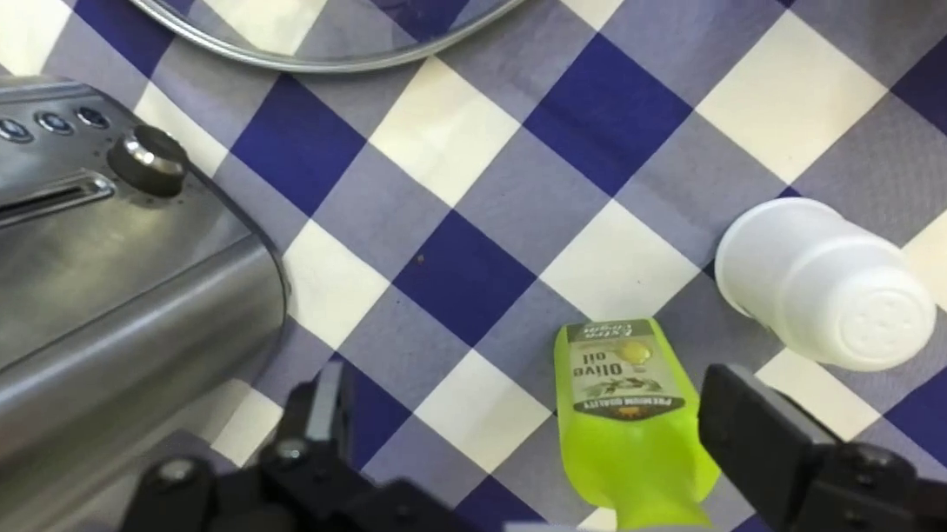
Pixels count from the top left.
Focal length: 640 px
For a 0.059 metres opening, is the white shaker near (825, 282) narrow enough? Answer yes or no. Yes
